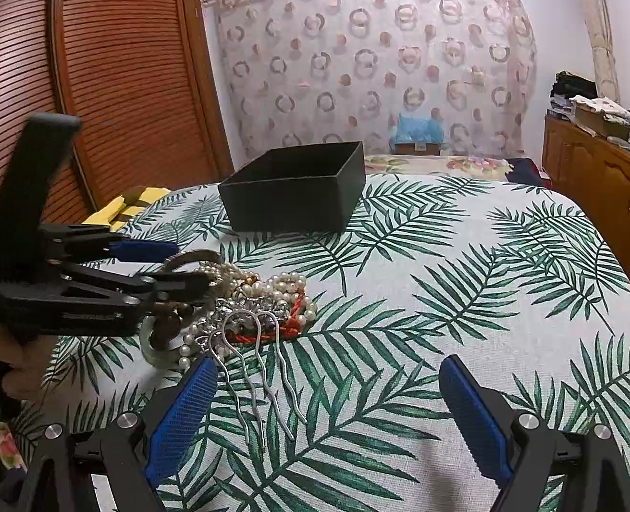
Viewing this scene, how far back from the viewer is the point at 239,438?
128 millimetres

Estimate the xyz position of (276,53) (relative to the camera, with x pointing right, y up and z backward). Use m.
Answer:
(-0.304, 1.520, -1.823)

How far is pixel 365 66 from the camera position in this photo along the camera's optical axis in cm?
174.4

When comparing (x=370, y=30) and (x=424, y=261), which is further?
(x=370, y=30)

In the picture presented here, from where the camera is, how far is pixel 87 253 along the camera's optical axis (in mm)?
168

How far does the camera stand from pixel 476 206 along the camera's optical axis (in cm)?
28.4

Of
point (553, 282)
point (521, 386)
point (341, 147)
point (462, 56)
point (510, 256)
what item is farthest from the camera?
point (462, 56)

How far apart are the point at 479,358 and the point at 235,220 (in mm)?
261

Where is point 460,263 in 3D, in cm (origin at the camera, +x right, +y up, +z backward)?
(11.3, -0.5, -21.2)

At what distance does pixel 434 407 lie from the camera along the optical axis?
125 mm

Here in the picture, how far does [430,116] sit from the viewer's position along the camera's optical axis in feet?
5.973

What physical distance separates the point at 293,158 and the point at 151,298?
280 mm

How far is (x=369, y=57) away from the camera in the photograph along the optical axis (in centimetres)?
170.4

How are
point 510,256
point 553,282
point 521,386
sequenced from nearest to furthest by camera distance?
point 521,386
point 553,282
point 510,256

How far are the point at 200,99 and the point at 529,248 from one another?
4.883 feet

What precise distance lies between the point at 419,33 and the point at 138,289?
2.197 meters

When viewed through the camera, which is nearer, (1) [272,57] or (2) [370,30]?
(2) [370,30]

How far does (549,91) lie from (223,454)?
2469mm

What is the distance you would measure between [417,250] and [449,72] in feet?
6.640

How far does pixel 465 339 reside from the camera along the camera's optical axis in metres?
0.154

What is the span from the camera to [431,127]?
1.800m

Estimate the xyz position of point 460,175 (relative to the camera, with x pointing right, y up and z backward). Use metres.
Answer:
(0.599, 0.345, -1.098)

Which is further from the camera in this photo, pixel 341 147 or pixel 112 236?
pixel 341 147
